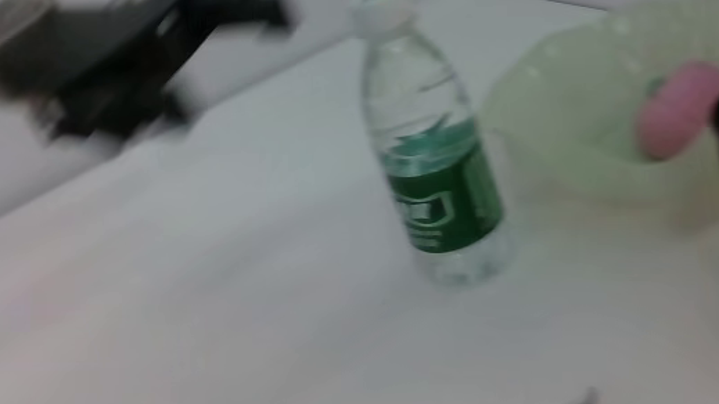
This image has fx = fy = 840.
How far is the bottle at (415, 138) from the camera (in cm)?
46.5
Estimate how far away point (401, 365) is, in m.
0.45
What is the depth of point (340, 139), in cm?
72.5
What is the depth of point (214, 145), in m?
0.80
